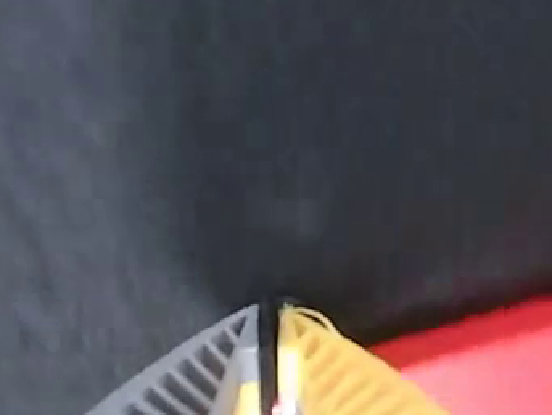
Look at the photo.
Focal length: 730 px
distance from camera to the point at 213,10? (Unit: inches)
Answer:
About 3.6 in.
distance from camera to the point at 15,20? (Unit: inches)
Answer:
About 3.7 in.
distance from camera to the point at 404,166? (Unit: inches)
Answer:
About 4.1 in.
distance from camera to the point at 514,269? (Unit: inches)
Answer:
About 4.5 in.
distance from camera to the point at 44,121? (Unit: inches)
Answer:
About 3.9 in.
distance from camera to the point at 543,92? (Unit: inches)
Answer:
About 3.9 in.
